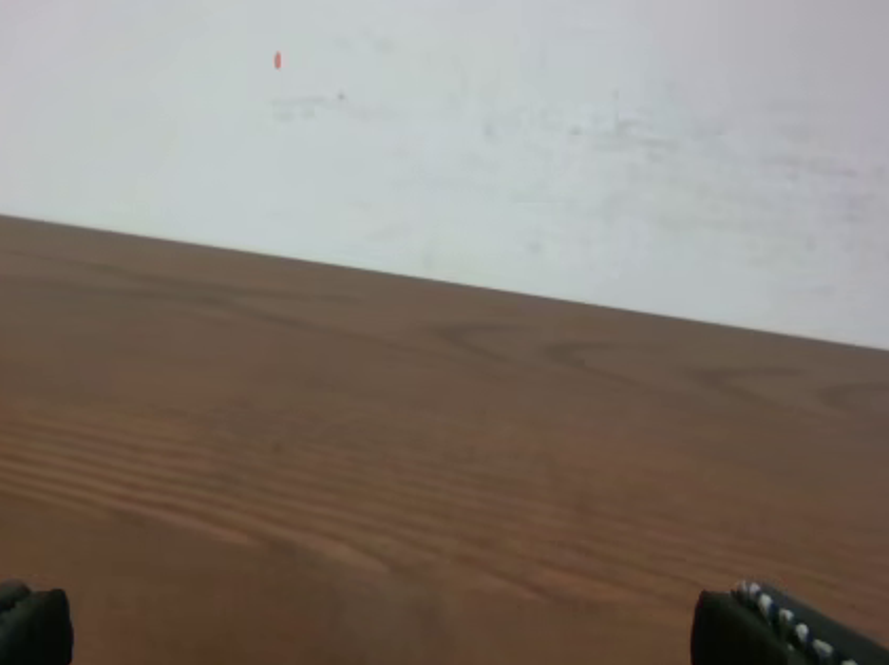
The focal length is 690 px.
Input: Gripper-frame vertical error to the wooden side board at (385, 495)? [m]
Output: down: 0.14
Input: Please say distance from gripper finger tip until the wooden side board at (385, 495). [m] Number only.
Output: 0.27
